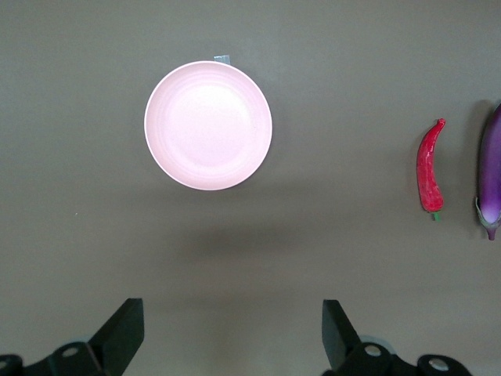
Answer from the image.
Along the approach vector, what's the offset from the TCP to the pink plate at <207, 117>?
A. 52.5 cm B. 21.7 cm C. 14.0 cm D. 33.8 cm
D
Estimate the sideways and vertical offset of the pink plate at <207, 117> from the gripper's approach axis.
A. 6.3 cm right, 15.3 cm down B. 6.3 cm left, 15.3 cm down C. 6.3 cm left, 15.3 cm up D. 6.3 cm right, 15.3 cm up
C
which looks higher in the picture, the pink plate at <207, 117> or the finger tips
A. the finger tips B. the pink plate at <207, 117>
B
